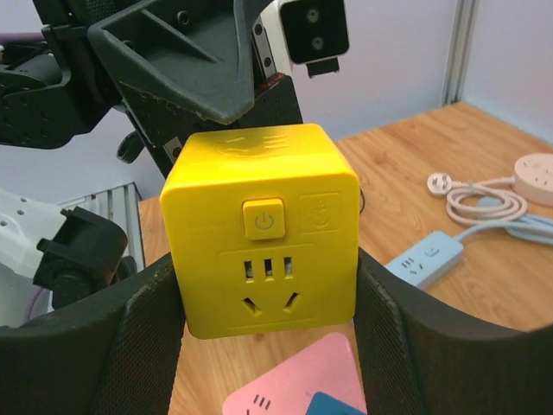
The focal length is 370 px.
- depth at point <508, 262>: 18.1 in
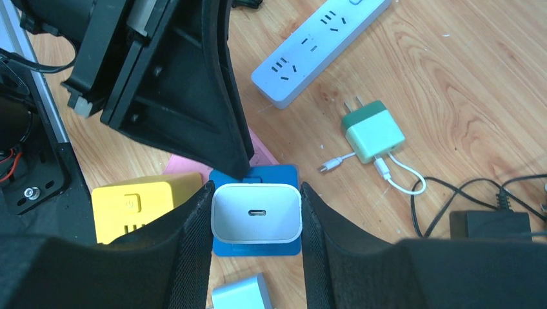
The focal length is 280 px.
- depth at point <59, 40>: 13.7 in
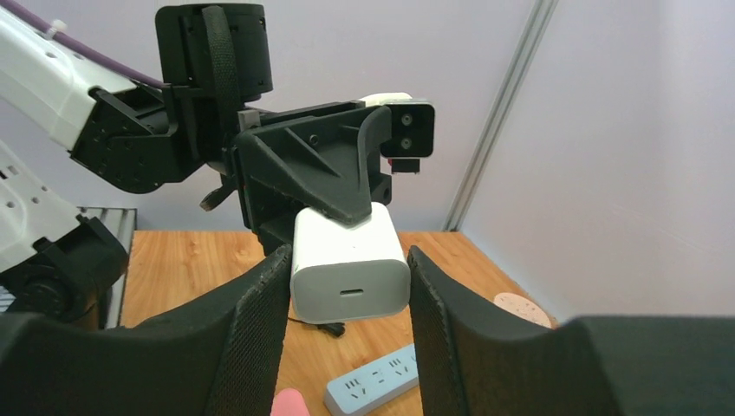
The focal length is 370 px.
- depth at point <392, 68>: 28.5 in
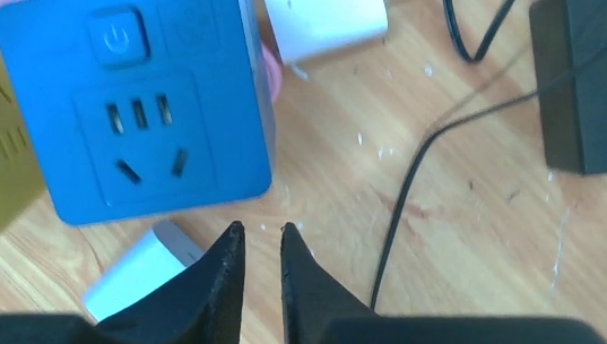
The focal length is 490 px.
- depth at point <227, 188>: 4.9 in
